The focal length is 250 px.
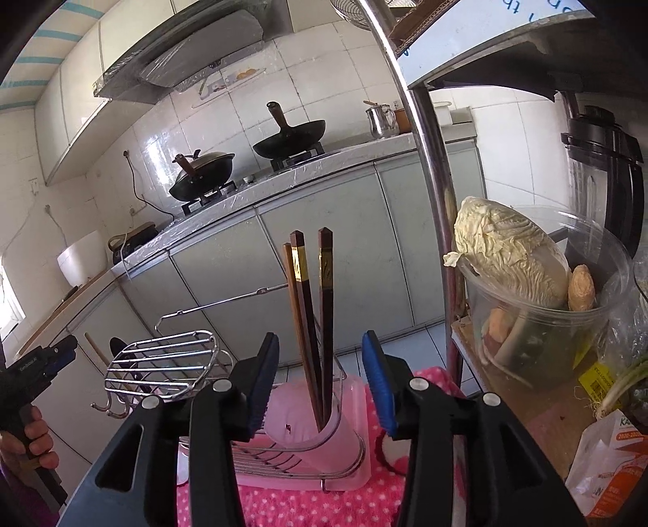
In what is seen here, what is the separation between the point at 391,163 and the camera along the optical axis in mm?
679

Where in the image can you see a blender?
(608,162)

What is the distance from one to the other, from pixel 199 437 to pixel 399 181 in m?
0.781

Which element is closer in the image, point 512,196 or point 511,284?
point 511,284

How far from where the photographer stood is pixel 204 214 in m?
0.733

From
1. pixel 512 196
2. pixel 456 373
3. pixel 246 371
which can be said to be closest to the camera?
pixel 246 371

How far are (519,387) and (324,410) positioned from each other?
24.1cm

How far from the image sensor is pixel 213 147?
1.121 metres

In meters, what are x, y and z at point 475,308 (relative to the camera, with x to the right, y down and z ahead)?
(0.196, 0.043, 0.277)

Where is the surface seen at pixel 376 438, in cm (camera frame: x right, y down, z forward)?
(7.0, 21.2, 27.0)

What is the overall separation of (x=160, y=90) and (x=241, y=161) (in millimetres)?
702

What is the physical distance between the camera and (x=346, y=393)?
0.306 meters

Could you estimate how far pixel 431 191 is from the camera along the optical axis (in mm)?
289

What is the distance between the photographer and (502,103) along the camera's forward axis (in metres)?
0.411

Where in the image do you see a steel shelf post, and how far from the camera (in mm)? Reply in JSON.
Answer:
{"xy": [441, 202], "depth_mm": 285}

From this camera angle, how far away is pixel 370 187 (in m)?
0.716

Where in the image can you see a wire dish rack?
(162, 365)

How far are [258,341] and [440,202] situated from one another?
90.3 centimetres

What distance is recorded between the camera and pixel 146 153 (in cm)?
108.3

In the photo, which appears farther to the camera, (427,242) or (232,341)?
(232,341)
